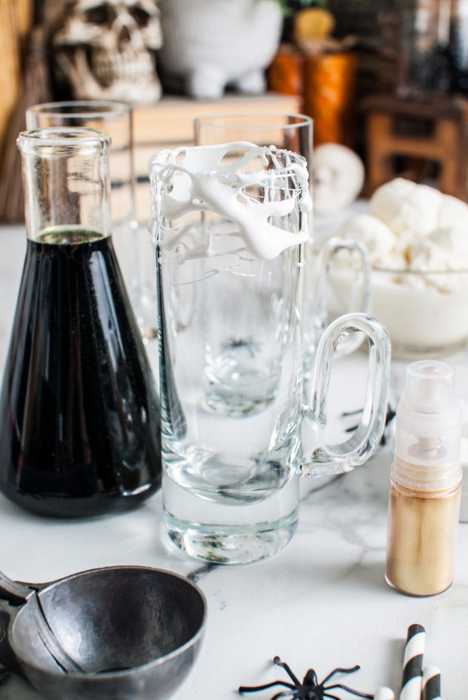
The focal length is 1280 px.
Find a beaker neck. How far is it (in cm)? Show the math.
Position in the image: (65, 180)
Opposite edges: (57, 129), (71, 227)
Size in pixels = √((71 - 57)² + (227 - 129)²) = 99 px
Actual size ≈ 4.0 cm
Distance from the camera = focal length · actual size / size in pixels = 1280 · 4.0 / 99 = 51.7 cm
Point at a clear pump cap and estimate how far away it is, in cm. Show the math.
Position in the image: (429, 428)
Opposite edges: (426, 489), (430, 359)
Size in pixels = √((430 - 426)² + (489 - 359)²) = 130 px
Actual size ≈ 4.9 cm
Distance from the camera = focal length · actual size / size in pixels = 1280 · 4.9 / 130 = 48.2 cm
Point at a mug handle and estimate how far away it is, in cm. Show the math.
Position in the image: (372, 403)
Opposite edges: (333, 473), (364, 314)
Size in pixels = √((364 - 333)² + (473 - 314)²) = 162 px
Actual size ≈ 6.5 cm
Distance from the camera = focal length · actual size / size in pixels = 1280 · 6.5 / 162 = 51.4 cm
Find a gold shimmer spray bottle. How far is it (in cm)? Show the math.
Position in the image: (425, 482)
Opposite edges: (419, 593), (432, 360)
Size in pixels = √((432 - 419)² + (593 - 360)²) = 233 px
Actual size ≈ 8.9 cm
Distance from the camera = focal length · actual size / size in pixels = 1280 · 8.9 / 233 = 48.9 cm
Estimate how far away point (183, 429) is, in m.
0.53
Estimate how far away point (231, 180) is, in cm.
47.3
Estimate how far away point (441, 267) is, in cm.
69.7
